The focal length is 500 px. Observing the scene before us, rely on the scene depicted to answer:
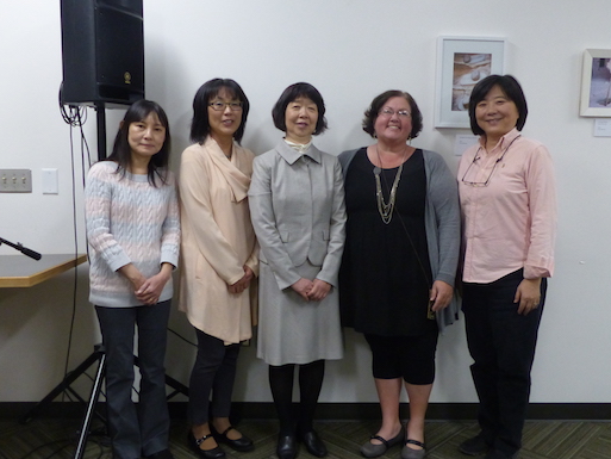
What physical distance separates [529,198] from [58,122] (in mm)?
2047

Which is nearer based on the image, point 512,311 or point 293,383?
point 512,311

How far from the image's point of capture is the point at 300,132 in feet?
6.52

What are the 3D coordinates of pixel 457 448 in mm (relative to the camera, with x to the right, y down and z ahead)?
(664, 955, 2187)

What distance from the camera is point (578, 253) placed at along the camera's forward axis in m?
2.39

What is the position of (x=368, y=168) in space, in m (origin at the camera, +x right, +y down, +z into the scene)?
(0.26, -0.25, 2.05)

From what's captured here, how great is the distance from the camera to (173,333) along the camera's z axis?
2400 millimetres

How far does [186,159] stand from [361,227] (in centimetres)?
75

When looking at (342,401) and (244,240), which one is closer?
(244,240)

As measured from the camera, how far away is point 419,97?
7.59 ft

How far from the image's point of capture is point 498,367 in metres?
2.02

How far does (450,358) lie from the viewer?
2434mm

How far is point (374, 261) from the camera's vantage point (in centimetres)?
202

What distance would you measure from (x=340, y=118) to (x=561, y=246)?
1.21 meters

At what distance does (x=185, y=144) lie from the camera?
231 centimetres

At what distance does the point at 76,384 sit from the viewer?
2.42 metres

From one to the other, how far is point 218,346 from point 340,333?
495 millimetres

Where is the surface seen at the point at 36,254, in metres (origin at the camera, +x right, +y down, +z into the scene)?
(-0.85, 0.08, 1.58)

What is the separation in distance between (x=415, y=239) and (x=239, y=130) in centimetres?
86

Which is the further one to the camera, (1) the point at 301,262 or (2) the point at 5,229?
(2) the point at 5,229

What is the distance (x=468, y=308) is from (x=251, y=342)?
3.32ft
